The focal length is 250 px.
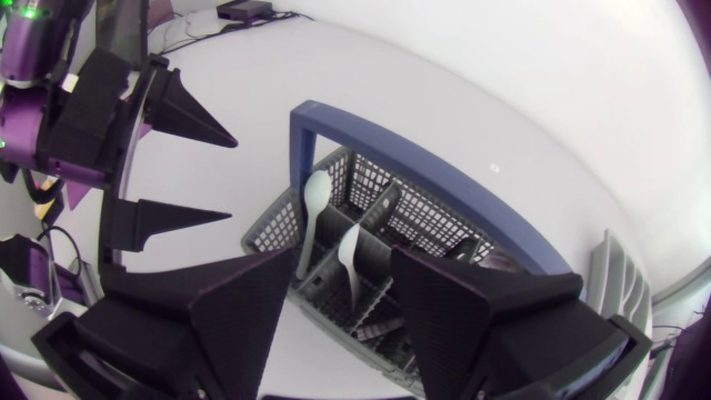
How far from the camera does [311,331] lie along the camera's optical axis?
9.79 inches

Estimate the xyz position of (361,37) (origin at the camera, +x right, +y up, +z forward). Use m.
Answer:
(0.049, 0.452, 0.664)

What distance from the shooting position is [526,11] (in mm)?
352

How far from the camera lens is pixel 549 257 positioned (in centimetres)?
8.6

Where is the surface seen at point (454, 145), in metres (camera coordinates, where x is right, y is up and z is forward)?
(0.201, 0.078, 0.430)

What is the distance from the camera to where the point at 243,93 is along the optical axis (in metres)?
0.470

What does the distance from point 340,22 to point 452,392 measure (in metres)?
0.881

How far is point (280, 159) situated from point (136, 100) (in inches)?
10.33

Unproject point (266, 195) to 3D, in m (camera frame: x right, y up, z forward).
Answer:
(-0.111, -0.011, 0.342)

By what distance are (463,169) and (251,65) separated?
0.530 metres

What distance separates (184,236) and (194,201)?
0.055 m

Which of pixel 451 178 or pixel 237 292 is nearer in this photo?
pixel 237 292

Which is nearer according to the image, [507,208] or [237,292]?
[237,292]

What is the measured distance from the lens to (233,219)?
1.039 feet

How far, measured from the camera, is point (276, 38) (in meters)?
0.636

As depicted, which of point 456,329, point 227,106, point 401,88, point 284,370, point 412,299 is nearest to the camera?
point 456,329

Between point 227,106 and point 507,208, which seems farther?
point 227,106

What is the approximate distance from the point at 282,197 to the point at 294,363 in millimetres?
187

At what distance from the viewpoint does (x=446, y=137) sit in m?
0.440

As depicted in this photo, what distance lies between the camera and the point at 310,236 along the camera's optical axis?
229 mm

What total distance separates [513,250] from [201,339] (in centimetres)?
11.7

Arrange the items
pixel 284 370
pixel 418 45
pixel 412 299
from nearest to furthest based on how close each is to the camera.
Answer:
pixel 412 299, pixel 284 370, pixel 418 45

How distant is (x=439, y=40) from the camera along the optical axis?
556 mm
